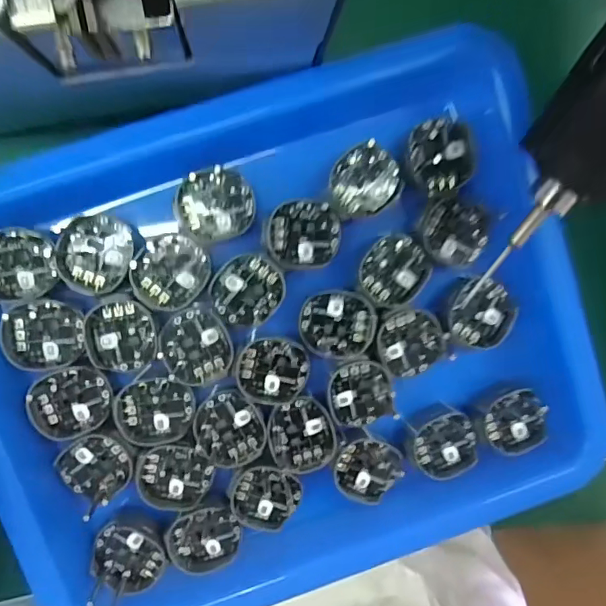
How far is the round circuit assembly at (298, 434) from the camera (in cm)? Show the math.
Endpoints: (302, 395), (302, 474)
Actual size ≈ 3.0 cm
Apparent size = 474 - 395 = 79 px
Focal length ≈ 490 px
Distance from the camera = focal length · actual size / apparent size = 490 · 3.0 / 79 = 18.6 cm
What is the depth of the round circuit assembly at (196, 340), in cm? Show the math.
Endpoints: (197, 304), (197, 386)
Actual size ≈ 3.0 cm
Apparent size = 386 - 304 = 82 px
Distance from the camera = focal length · actual size / apparent size = 490 · 3.0 / 82 = 17.9 cm
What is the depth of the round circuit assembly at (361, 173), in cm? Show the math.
Endpoints: (333, 204), (394, 158)
Actual size ≈ 2.8 cm
Apparent size = √((394 - 333)² + (204 - 158)²) = 76 px
Distance from the camera = focal length · actual size / apparent size = 490 · 2.8 / 76 = 18.1 cm
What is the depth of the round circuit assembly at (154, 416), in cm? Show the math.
Endpoints: (112, 411), (195, 411)
Actual size ≈ 3.1 cm
Apparent size = 195 - 112 = 83 px
Distance from the camera = focal length · actual size / apparent size = 490 · 3.1 / 83 = 18.3 cm
